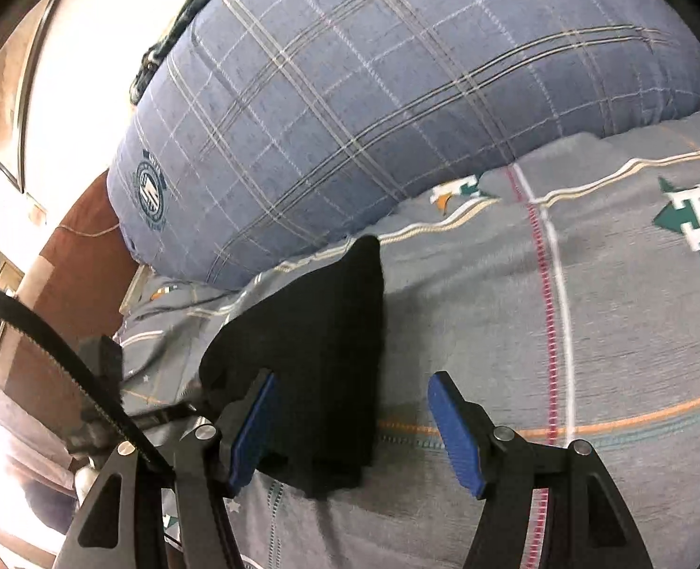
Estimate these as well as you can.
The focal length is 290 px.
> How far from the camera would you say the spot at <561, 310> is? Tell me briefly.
The spot at <561, 310> has a depth from the camera of 147 millimeters.
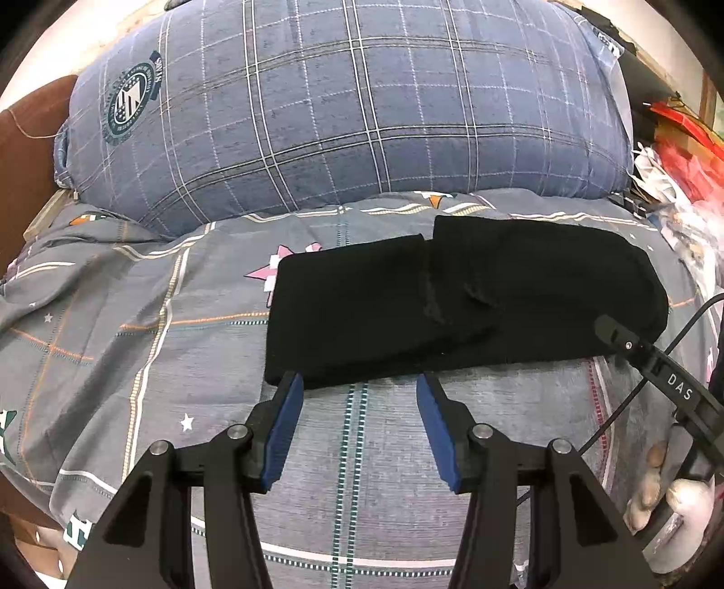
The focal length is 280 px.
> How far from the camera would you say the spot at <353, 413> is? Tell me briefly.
The spot at <353, 413> has a depth from the camera of 194 millimeters.
